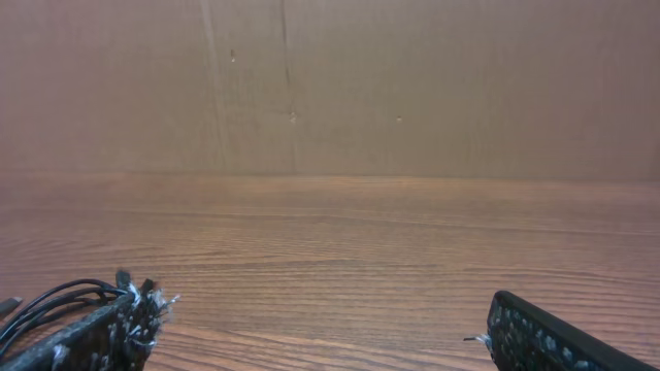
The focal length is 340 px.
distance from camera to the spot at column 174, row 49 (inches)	23.8
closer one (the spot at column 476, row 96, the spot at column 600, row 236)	spot at column 600, row 236
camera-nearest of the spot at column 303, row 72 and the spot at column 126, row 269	spot at column 126, row 269
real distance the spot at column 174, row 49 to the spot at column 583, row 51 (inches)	26.6
